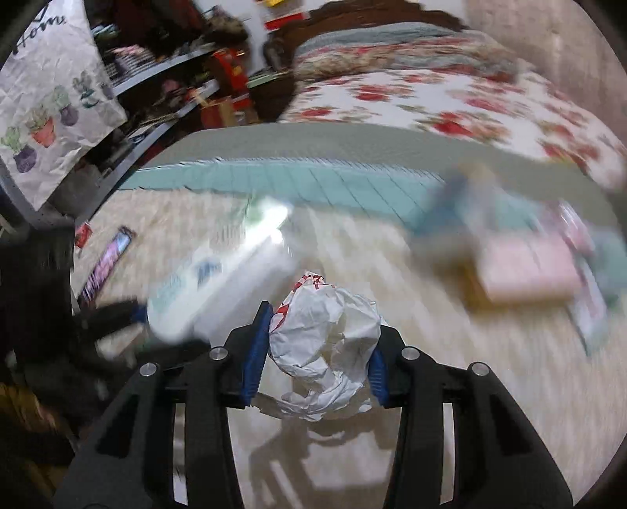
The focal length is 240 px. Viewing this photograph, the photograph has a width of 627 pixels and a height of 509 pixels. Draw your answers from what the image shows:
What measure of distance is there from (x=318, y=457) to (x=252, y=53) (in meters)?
2.488

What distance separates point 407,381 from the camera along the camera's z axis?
0.069 m

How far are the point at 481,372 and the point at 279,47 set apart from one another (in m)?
2.368

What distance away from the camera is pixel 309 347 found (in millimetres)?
91

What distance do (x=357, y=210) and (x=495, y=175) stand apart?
7.96 inches

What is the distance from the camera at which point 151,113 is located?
40.56 inches

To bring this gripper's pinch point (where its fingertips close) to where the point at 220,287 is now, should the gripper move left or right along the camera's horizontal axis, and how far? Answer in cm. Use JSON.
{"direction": "left", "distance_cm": 5.8}

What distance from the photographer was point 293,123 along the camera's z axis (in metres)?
0.453

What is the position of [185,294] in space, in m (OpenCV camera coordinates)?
(-0.083, 0.027, 0.138)

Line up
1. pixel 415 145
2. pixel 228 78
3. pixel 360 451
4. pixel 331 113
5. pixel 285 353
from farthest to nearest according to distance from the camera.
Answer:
pixel 228 78, pixel 331 113, pixel 415 145, pixel 360 451, pixel 285 353

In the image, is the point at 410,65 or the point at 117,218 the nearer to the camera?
the point at 117,218

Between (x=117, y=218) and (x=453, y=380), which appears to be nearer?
(x=453, y=380)

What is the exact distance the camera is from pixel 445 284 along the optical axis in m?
0.172

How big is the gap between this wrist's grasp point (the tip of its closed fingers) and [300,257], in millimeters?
99

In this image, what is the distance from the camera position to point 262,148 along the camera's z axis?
396mm

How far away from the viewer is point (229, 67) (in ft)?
4.644

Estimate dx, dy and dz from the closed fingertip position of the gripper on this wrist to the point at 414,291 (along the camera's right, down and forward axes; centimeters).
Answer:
(7.7, -0.5, 4.6)

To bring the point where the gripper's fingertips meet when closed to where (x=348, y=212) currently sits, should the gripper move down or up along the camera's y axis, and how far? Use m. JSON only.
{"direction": "up", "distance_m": 0.077}

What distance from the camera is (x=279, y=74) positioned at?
4.872 feet

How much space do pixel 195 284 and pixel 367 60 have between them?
4.350 feet

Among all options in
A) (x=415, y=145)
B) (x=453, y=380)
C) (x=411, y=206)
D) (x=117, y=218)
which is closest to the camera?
(x=453, y=380)

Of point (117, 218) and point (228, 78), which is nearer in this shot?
point (117, 218)

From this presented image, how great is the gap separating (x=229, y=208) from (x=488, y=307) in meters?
0.297

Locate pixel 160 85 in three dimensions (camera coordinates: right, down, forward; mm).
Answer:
(-1003, -1085, 1053)

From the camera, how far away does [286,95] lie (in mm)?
1565

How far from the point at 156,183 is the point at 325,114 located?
50.4 centimetres

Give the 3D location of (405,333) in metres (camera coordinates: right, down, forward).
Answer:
(0.065, 0.058, 0.157)
